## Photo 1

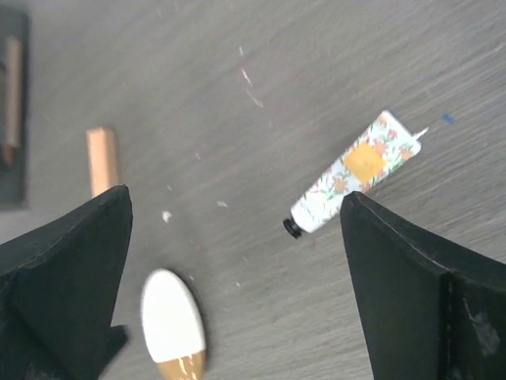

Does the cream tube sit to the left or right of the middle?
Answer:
right
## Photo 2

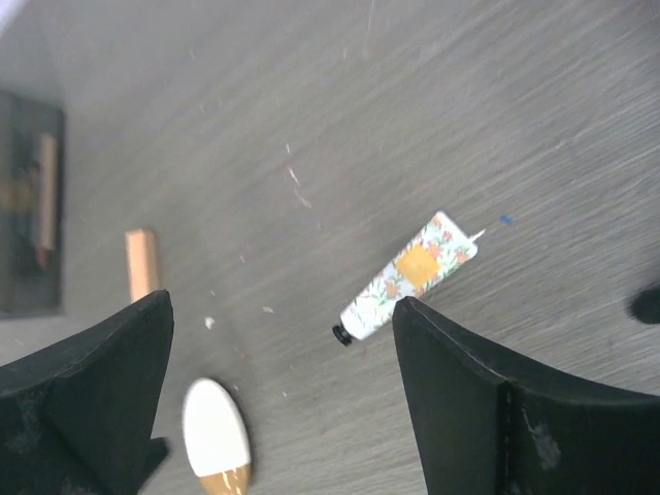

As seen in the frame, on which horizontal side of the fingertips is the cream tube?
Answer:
right
